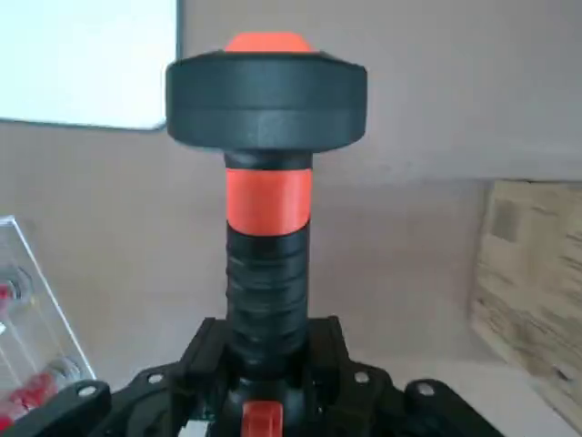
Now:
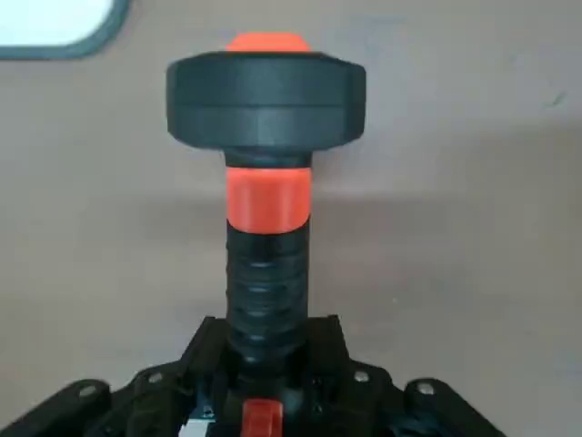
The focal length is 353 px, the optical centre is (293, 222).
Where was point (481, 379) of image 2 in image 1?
[344, 310]
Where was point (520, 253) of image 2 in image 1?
[364, 246]
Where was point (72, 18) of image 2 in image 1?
[151, 116]
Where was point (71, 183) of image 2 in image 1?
[141, 194]
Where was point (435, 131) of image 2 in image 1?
[323, 183]
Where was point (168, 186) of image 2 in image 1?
[191, 200]
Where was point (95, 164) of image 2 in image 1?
[154, 186]
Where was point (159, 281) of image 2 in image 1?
[182, 247]
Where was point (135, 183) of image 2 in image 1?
[174, 197]
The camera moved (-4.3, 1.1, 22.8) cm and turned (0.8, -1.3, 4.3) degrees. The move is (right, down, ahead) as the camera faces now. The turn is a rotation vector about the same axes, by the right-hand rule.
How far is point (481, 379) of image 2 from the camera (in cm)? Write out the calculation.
In image 1: (344, 310)
Lens distortion: small
Corrected for the turn = (344, 310) rotated by (-0.8, 1.3, -4.3) degrees = (359, 311)
Shift in x = 359 - 481 = -122 px
Pixels from centre = 359 - 293 = 66 px
Depth = (focal length × move right - pixels from centre × move ahead) / shift = (353 × (-4.3) - 66 × 22.8) / (-122) = (-1517.9 - 1504.8) / (-122) = -3022.7 / (-122) = 24.8 cm
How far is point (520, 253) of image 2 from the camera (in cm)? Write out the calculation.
In image 1: (364, 246)
Lens distortion: small
Corrected for the turn = (364, 246) rotated by (-0.8, 1.3, -4.3) degrees = (374, 245)
Shift in x = 374 - 520 = -146 px
Pixels from centre = 374 - 293 = 81 px
Depth = (focal length × move right - pixels from centre × move ahead) / shift = (353 × (-4.3) - 81 × 22.8) / (-146) = (-1517.9 - 1846.8) / (-146) = -3364.7 / (-146) = 23.0 cm
